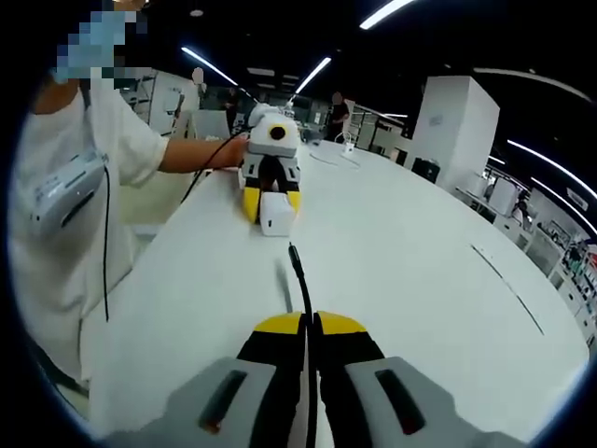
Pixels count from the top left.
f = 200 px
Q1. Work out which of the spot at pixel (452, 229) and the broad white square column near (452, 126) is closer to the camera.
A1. the spot at pixel (452, 229)

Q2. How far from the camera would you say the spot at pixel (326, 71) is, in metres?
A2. 3.931 metres

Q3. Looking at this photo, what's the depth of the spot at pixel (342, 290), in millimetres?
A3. 171 millimetres

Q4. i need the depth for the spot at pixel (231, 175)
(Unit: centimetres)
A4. 37.8 centimetres

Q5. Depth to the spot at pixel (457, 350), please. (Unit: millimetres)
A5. 118 millimetres

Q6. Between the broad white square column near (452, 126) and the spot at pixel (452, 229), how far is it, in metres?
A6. 2.806 metres

